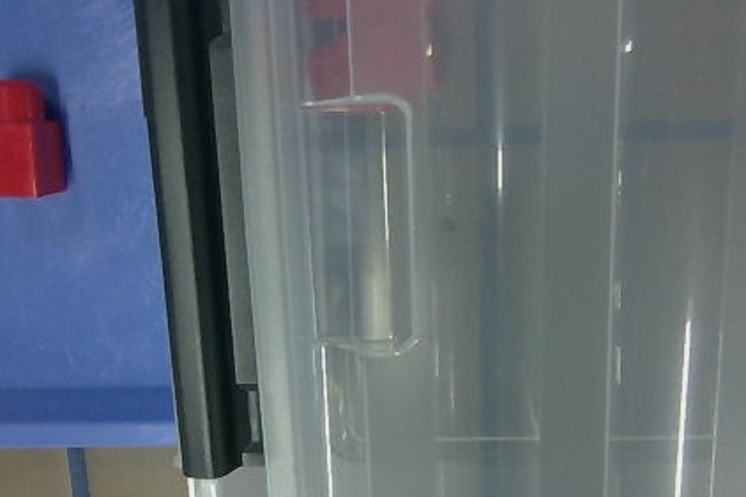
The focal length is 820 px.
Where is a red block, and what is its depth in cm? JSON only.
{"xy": [16, 144], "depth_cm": 39.5}
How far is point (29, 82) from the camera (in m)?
0.415
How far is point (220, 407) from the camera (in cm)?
27.4
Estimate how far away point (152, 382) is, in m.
0.457
